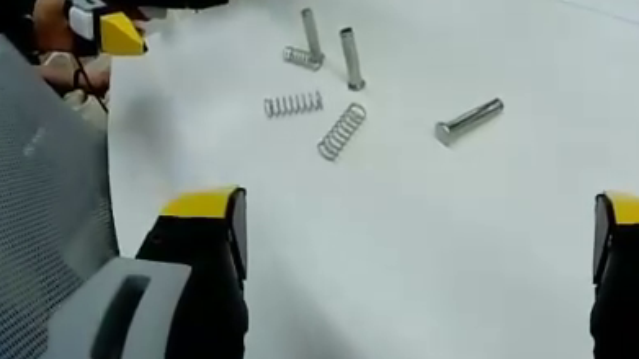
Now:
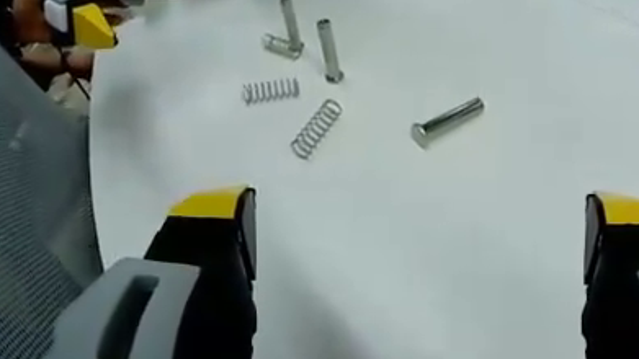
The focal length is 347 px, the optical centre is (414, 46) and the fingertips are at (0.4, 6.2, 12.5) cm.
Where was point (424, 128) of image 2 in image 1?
[448, 126]
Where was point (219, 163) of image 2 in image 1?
[244, 170]
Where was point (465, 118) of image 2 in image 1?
[485, 118]
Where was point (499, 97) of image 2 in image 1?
[515, 98]
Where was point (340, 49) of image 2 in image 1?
[361, 58]
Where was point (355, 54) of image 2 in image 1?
[374, 65]
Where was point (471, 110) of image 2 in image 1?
[491, 110]
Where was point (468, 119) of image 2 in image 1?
[488, 119]
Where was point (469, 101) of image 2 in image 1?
[488, 102]
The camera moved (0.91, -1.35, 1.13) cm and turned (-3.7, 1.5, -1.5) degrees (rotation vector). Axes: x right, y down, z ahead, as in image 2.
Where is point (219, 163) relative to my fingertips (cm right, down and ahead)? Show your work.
Same point in image 1: (244, 170)
Lens distortion: too large to triangulate
Estimated depth ~ 22.3 cm
Right of the camera ~ -14.8 cm
Down from the camera ~ 8.9 cm
From the fingertips = (right, down, depth) - fingertips = (-14.8, 8.9, 22.3) - (0.4, 6.2, 12.5) = (-15.2, 2.7, 9.8) cm
Between the fingers? no
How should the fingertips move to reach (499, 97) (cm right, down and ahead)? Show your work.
Same point in image 1: (515, 98)
Lens distortion: too large to triangulate
Estimated depth ~ 27.8 cm
Right of the camera ~ 7.0 cm
Down from the camera ~ 4.1 cm
From the fingertips = (right, down, depth) - fingertips = (7.0, 4.1, 27.8) - (0.4, 6.2, 12.5) = (6.6, -2.1, 15.3) cm
Between the fingers? no
